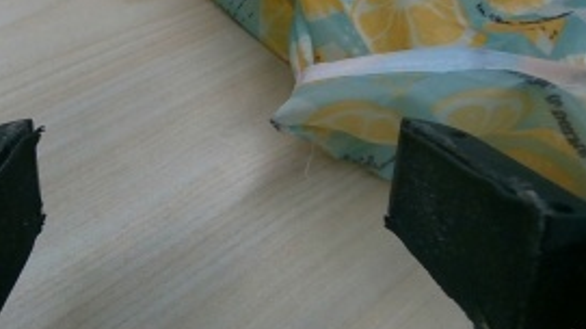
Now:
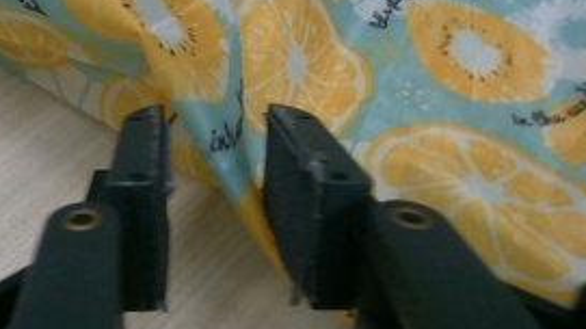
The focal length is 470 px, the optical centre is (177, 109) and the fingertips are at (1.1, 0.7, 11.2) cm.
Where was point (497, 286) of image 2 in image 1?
[557, 191]
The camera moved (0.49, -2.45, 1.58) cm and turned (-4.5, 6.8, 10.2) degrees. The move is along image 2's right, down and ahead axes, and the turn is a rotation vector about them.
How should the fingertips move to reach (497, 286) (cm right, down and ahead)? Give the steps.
In image 1: (557, 191)
Lens distortion: small
Without the rotation = (557, 191) rotated by (4.5, -6.8, -10.2) degrees = (476, 91)
Parallax in y = 91 − 286 = -195 px
Pixels from centre = 91 − 109 = -18 px
Depth = (focal length × move down − pixels from centre × move ahead) ÷ parallax = (470 × (-2.45) − (-18) × 1.58) ÷ (-195) = (-1151.5 − (-28.44)) ÷ (-195) = -1123.06 ÷ (-195) = 5.8 cm
Right of the camera = (x − centre x) × depth ÷ focal length = (497 − 177) × 5.8 ÷ 470 = 3.9 cm
Down from the camera = (y − centre y) × depth ÷ focal length = (286 − 109) × 5.8 ÷ 470 = 2.2 cm
From the fingertips = (right, down, depth) − fingertips = (3.9, 2.2, 5.8) − (1.1, 0.7, 11.2) = (2.8, 1.5, -5.4) cm
Between the fingers? no
